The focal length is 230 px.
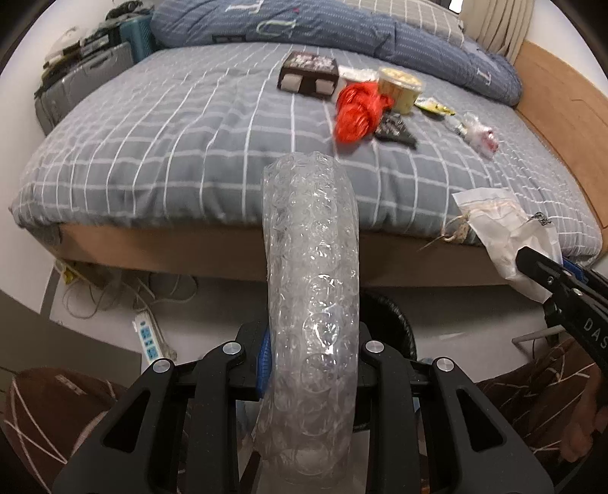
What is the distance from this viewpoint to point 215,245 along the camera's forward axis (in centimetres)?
32.9

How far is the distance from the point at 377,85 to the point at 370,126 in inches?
3.56

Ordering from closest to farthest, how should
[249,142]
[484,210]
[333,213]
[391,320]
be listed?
[333,213] < [484,210] < [249,142] < [391,320]

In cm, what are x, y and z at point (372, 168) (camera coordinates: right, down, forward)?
(7.6, -8.7, 23.5)

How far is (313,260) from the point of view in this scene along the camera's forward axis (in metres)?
0.082

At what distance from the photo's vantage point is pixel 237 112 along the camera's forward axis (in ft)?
0.825

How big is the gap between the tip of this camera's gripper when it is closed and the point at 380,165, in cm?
18.8

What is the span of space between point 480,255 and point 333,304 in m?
0.409

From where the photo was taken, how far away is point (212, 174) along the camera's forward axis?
22.5 cm

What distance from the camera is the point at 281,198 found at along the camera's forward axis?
0.325 ft

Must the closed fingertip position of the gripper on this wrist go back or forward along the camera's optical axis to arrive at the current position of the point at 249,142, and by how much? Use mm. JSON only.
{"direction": "forward", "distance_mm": 97}

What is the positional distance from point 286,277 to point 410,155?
0.246 m

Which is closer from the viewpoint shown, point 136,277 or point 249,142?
point 249,142

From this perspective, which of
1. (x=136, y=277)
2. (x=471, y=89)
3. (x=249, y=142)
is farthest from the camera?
(x=471, y=89)

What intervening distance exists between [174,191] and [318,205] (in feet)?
0.670

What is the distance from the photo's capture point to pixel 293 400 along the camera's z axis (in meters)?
0.062

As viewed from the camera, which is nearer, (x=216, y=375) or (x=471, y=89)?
(x=216, y=375)

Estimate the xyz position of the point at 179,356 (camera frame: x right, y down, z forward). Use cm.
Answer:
(-35.5, 30.8, 56.0)

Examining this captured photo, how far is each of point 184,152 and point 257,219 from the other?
117 millimetres

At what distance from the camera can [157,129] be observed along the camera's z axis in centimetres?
24.3

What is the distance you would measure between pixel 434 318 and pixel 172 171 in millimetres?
815

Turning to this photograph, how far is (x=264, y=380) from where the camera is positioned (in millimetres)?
68

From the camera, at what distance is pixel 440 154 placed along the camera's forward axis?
25.3cm

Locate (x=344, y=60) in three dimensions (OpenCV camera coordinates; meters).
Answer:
(0.133, -0.593, 0.550)

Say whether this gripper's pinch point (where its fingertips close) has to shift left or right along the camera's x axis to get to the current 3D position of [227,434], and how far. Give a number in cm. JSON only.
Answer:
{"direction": "left", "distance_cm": 1.8}

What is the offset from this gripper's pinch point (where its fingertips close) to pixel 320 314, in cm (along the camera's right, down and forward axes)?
(0.6, -1.4, -5.7)

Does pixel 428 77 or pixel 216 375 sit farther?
pixel 428 77
